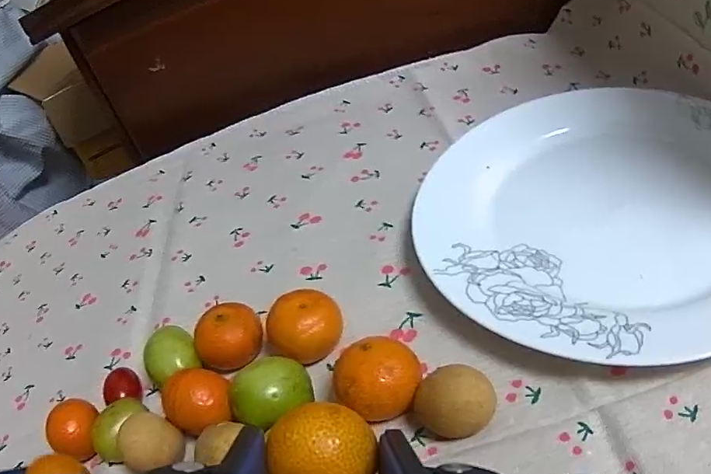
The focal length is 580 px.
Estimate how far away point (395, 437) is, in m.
0.134
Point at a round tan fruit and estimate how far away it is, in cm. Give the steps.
Pixel: (453, 402)
Endpoints: (431, 431), (480, 372)
Apparent span = √((480 - 431)² + (431 - 372)²) = 77 px
Physical span ≈ 2.6 cm
Depth = focal length × physical span / apparent span = 580 × 2.6 / 77 = 19.6 cm
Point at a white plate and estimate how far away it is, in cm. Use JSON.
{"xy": [613, 227], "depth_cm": 23.9}
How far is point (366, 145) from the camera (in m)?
0.360
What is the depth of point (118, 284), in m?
0.351
